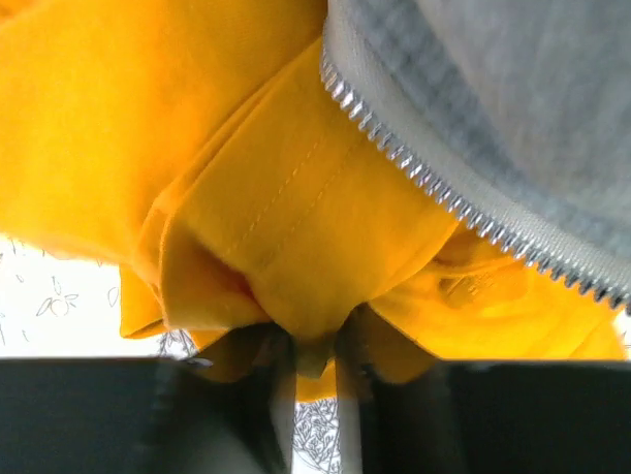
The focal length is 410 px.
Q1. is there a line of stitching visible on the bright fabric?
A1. yes, you can see stitching running along it.

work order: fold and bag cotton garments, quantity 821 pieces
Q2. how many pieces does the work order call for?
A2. it calls for 821 pieces.

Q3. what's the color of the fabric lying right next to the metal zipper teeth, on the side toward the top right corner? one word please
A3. grey

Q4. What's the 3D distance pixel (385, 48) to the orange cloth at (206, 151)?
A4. 1.9 inches.

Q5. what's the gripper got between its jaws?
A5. it's pinching a fold of the yellow-orange fabric.

